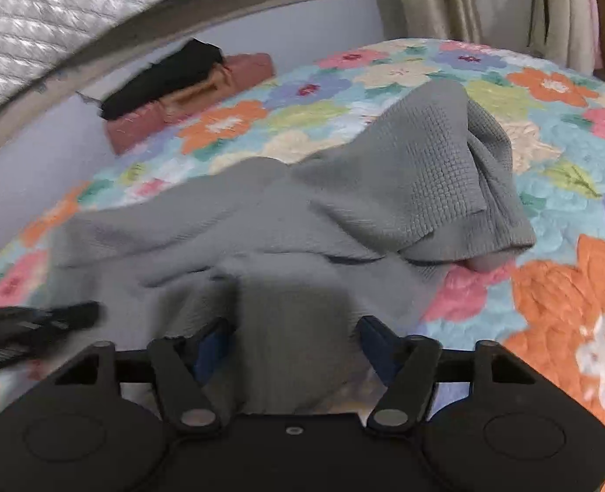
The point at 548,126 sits 11.9 in from the camera.
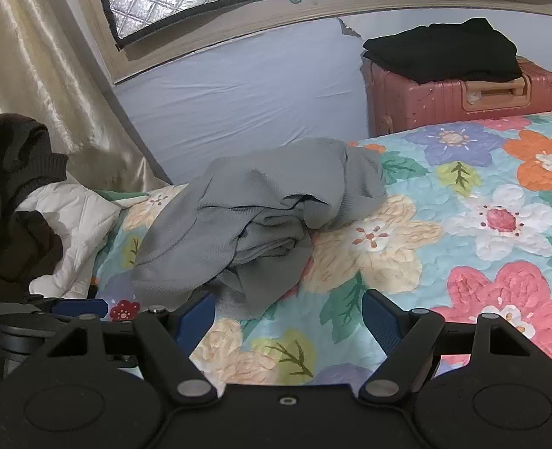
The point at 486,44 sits 19.8 in from the camera.
